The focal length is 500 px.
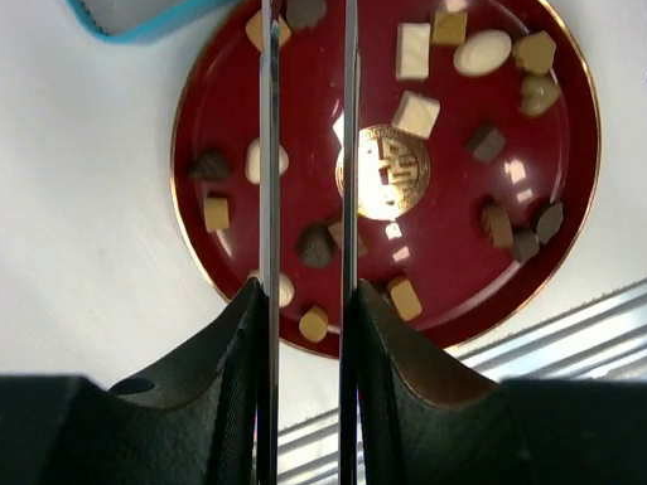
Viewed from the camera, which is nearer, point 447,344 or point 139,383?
point 139,383

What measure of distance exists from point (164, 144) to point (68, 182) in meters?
0.079

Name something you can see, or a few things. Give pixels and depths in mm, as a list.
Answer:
- plate (469,242): 392 mm

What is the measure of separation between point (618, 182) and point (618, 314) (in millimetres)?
119

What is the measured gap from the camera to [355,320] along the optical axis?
12.2 centimetres

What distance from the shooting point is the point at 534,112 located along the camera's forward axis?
34.9 cm

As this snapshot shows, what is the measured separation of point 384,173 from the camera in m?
0.369

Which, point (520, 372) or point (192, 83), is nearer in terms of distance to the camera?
point (192, 83)

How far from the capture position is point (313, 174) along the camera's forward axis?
0.368 metres

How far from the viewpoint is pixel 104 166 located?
14.31 inches

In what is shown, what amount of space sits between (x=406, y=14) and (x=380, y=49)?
0.029 m

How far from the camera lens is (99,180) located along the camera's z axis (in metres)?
0.367

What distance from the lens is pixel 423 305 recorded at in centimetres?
40.9

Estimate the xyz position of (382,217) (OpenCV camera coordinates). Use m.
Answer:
(0.046, -0.020, 0.382)

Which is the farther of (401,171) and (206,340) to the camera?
(401,171)

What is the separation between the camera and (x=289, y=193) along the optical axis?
373mm

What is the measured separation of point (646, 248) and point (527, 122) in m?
0.154

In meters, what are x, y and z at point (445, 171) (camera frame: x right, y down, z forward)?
(0.092, -0.053, 0.371)
